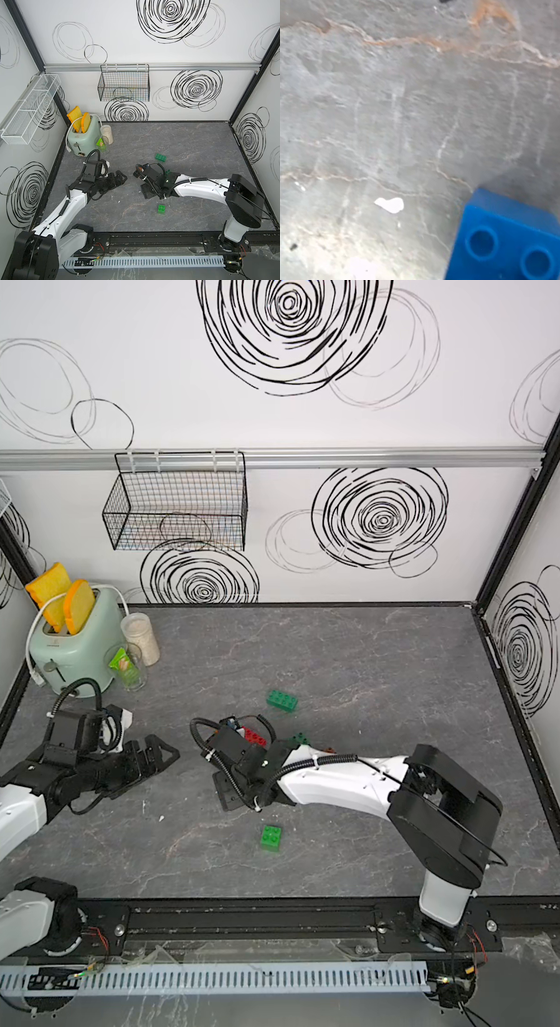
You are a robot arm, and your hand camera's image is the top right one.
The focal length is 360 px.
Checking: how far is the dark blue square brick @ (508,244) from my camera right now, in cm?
10.3 centimeters
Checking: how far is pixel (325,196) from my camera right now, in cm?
15.9 centimeters
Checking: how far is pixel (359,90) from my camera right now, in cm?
15.6 centimeters
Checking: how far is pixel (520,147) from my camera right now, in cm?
13.9 centimeters
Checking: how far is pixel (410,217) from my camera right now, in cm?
15.0 centimeters
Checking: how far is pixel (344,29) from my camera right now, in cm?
15.7 centimeters
